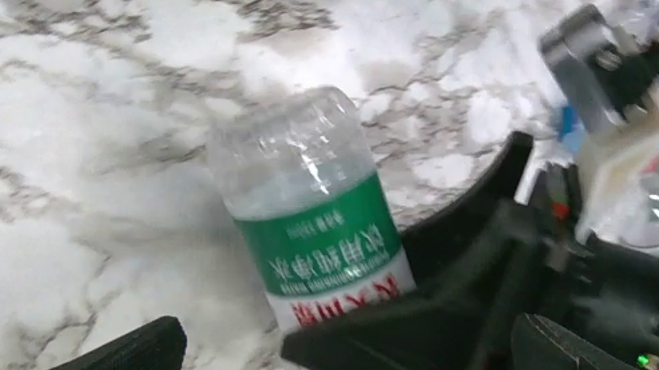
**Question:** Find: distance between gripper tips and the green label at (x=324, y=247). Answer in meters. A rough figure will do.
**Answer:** 0.08 m away.

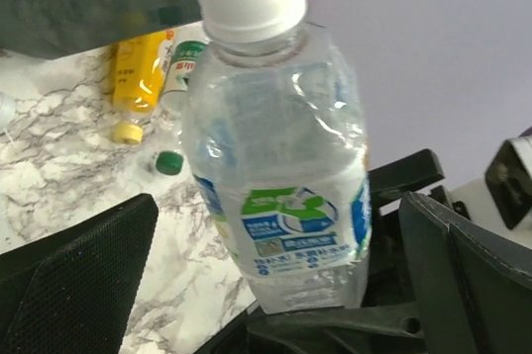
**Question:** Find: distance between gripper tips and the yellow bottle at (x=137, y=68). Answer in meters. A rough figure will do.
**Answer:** 0.40 m away.

